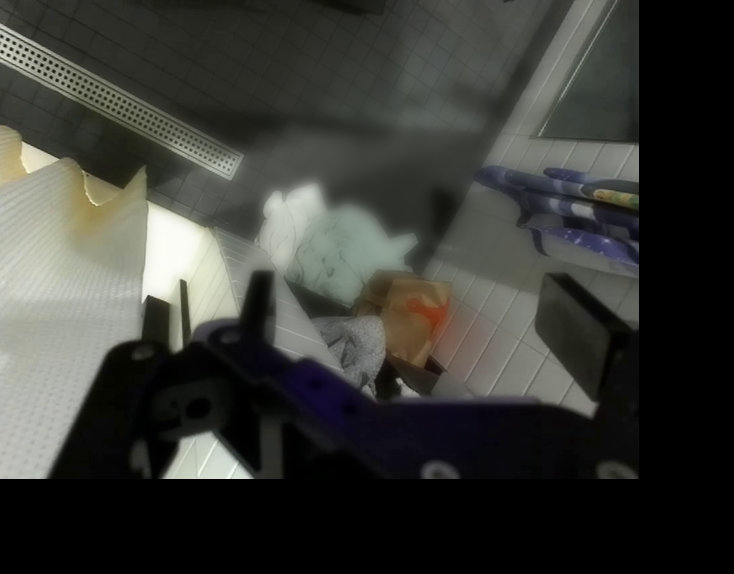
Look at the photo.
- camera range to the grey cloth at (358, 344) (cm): 90
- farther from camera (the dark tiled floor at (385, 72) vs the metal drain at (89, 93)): dark tiled floor
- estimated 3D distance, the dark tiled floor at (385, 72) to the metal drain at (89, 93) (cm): 72
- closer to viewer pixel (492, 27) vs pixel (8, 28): pixel (8, 28)
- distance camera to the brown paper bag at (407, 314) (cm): 113
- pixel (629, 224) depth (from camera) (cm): 77
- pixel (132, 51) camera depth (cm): 110
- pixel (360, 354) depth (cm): 88
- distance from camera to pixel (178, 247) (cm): 112
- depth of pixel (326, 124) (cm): 127
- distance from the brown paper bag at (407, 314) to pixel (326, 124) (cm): 53
